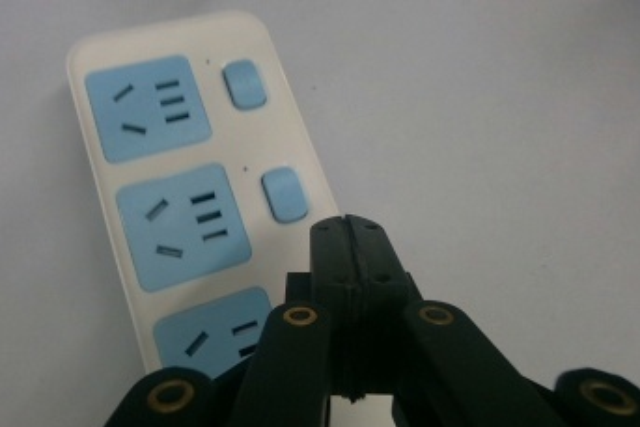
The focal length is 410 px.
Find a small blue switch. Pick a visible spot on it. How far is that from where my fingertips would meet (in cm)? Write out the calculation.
Where the fingertips would meet: pixel (340, 250), depth ≈ 11.4 cm
Small blue switch: pixel (241, 75), depth ≈ 14.2 cm
Forward = object depth − fingertip depth = 14.2 − 11.4 = 2.8 cm
Right of the fingertips ≈ -3.2 cm
Down from the fingertips ≈ -6.0 cm
Straight-line distance = √(forward² + right² + down²) = √(2.8² + (-3.2)² + (-6.0)²) = 7.4 cm
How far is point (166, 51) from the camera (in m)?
0.141
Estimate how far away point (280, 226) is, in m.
0.132
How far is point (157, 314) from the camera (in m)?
0.119
